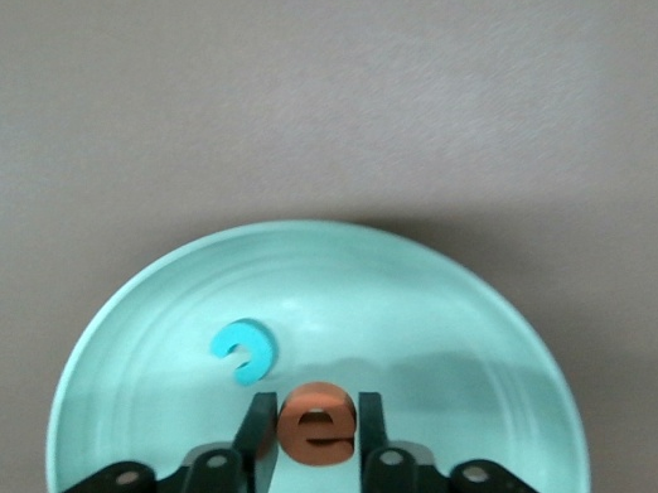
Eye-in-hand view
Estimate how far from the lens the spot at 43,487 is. 0.219m
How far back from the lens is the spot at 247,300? 0.188m
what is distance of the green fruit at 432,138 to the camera green fruit not found
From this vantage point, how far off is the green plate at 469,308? 0.167m
